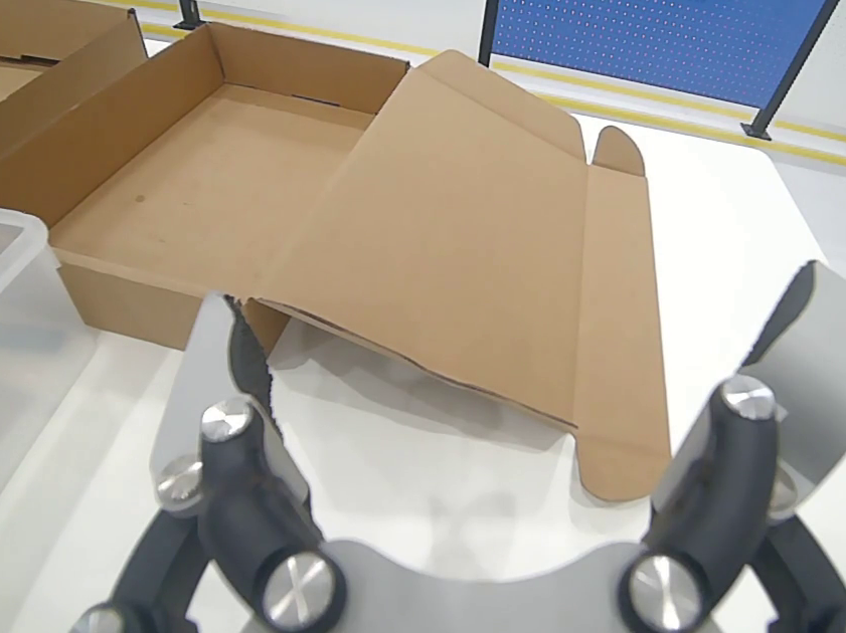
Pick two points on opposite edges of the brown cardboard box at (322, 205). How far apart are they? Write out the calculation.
Actual size ≈ 47.9 cm
Endpoints: (60, 116), (657, 319)
Size in pixels = √((657 − 60)² + (319 − 116)²) = 631 px
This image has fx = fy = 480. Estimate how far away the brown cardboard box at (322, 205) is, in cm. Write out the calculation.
Depth = focal length × actual size ÷ size in pixels = 480 × 47.9 ÷ 631 = 36.4 cm
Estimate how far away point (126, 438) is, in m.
0.258
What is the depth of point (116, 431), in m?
0.260
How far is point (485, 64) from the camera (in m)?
2.418
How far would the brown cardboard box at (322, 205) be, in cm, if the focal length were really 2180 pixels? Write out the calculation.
Depth = focal length × actual size ÷ size in pixels = 2180 × 47.9 ÷ 631 = 165.5 cm
